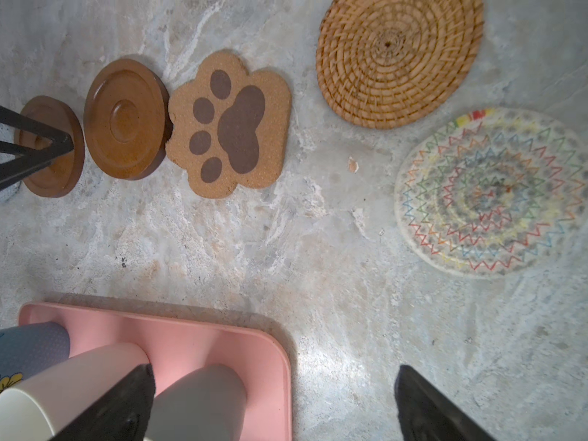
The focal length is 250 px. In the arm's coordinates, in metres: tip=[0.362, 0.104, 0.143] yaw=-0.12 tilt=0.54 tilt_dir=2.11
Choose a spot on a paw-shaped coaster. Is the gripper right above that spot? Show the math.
Paw-shaped coaster: at (230, 109)
Spot straight below the gripper: (316, 292)
Offset right in the image ≈ -0.076 m
Offset up in the image ≈ 0.151 m
Image right, in the arm's axes = (cos(yaw), sin(yaw)) = (cos(-0.12), sin(-0.12)) = (0.993, -0.120)
Image up, in the arm's axes = (-sin(yaw), cos(yaw)) = (0.120, 0.993)
Move = offset right · image right + offset up · image up = -0.076 · (0.993, -0.120) + 0.151 · (0.120, 0.993) = (-0.057, 0.159) m
Target = tip + move = (0.362, 0.104) + (-0.057, 0.159) = (0.305, 0.263) m
Length of the move = √((-0.057)² + 0.159²) = 0.169 m
Lined up (within 0.02 m)? 0.169 ≥ 0.02, so no
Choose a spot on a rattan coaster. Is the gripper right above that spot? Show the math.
Rattan coaster: at (397, 49)
Spot straight below the gripper: (316, 292)
Offset right in the image ≈ 0.058 m
Offset up in the image ≈ 0.172 m
Image right, in the arm's axes = (cos(yaw), sin(yaw)) = (cos(-0.12), sin(-0.12)) = (0.993, -0.120)
Image up, in the arm's axes = (-sin(yaw), cos(yaw)) = (0.120, 0.993)
Move = offset right · image right + offset up · image up = 0.058 · (0.993, -0.120) + 0.172 · (0.120, 0.993) = (0.078, 0.164) m
Target = tip + move = (0.362, 0.104) + (0.078, 0.164) = (0.440, 0.268) m
Length of the move = √(0.078² + 0.164²) = 0.182 m
Lined up (within 0.02 m)? 0.182 ≥ 0.02, so no
